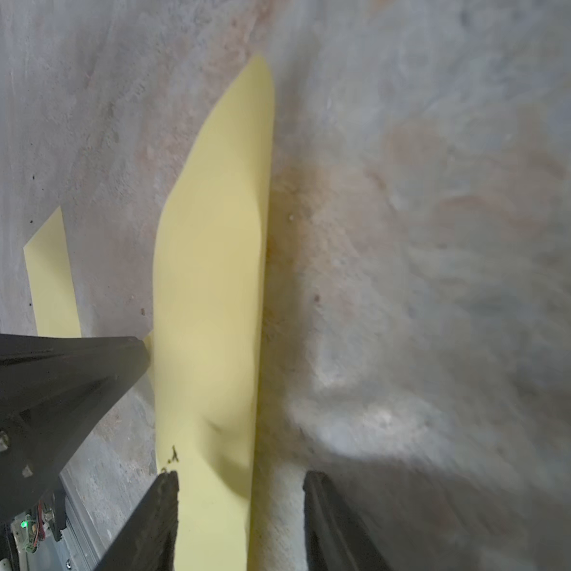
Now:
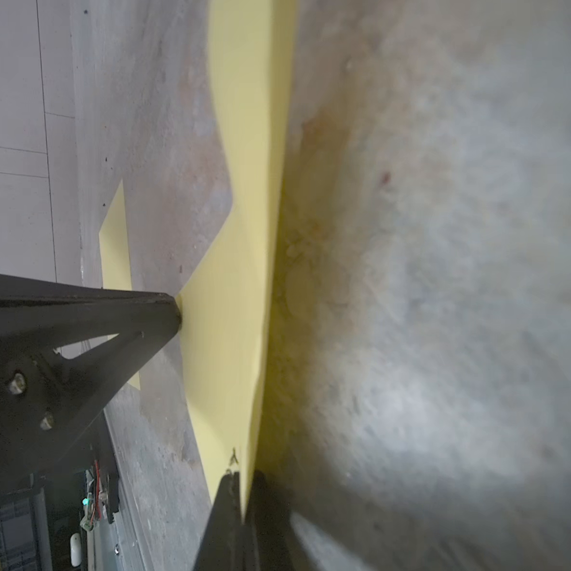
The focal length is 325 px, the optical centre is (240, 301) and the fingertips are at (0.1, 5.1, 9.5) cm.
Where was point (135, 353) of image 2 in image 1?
[108, 393]
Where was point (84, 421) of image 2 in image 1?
[63, 461]
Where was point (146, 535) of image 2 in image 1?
[105, 543]
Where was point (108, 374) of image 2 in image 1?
[83, 415]
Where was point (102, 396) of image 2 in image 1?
[79, 436]
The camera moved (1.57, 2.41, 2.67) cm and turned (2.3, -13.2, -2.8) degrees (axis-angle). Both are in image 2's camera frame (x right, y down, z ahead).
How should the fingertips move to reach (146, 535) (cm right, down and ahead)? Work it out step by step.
Same point in image 1: (105, 543)
Lens distortion: small
Corrected for the turn = (105, 543) rotated by (-2.3, 13.2, 2.8) degrees = (173, 541)
Shift in x = 173 - 146 = 27 px
Pixels from centre = 173 - 240 = -67 px
Depth = (focal length * move right - pixels from centre * move ahead) / shift = (325 * 1.57 - (-67) * 2.67) / 27 = (510.25 - (-178.89)) / 27 = 689.14 / 27 = 25.5 cm
Right of the camera: about -7.3 cm
Down from the camera: about 17.1 cm
From the fingertips = (right, down, depth) - fingertips = (-7.3, 17.1, 25.5) - (0.1, 5.1, 9.5) = (-7.4, 12.0, 16.0) cm
Would the fingertips close on that exact spot? no
